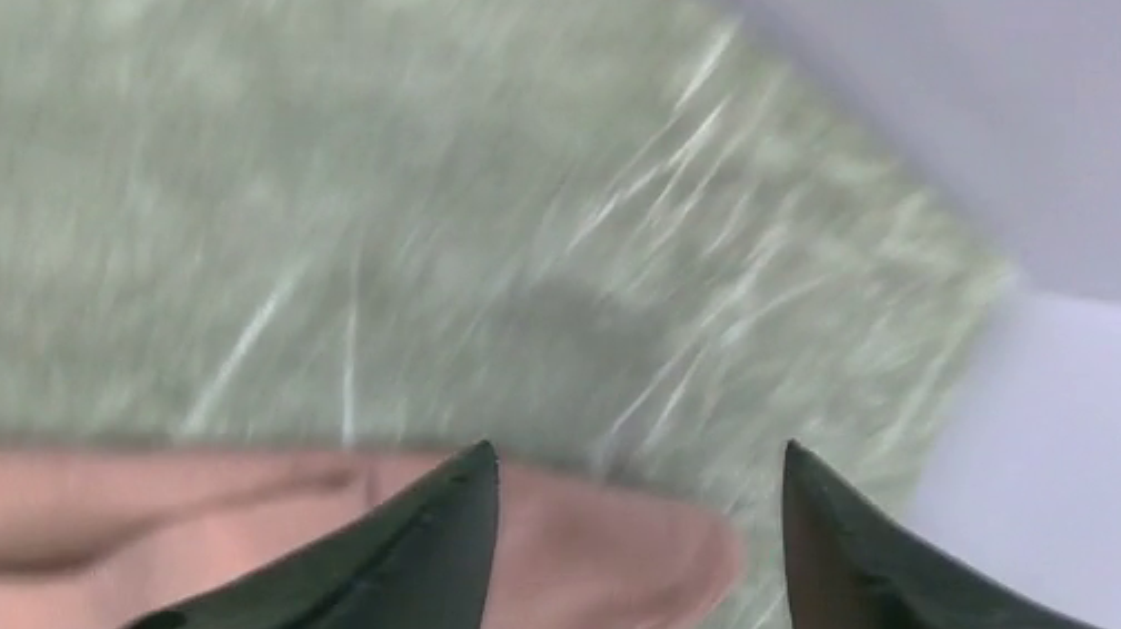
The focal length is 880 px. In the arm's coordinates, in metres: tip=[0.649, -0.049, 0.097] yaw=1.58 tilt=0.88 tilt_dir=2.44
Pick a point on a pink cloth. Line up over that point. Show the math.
Pink cloth: at (58, 541)
Spot straight below the gripper: (456, 377)
Offset right in the picture: about -0.081 m
Offset up in the picture: about -0.018 m
Picture right, in the arm's axes = (cos(yaw), sin(yaw)) = (cos(1.58), sin(1.58)) = (-0.009, 1.000)
Picture up, in the arm's axes = (-sin(yaw), cos(yaw)) = (-1.000, -0.009)
Move = offset right * picture right + offset up * picture up = -0.081 * (-0.009, 1.000) + (-0.018) * (-1.000, -0.009) = (0.019, -0.081) m
Goal = tip + move = (0.649, -0.049) + (0.019, -0.081) = (0.668, -0.130) m
Distance to move = sqrt(0.019^2 + (-0.081)^2) = 0.083 m
Lined up before the move (within 0.02 m)? 0.083 >= 0.02, so no
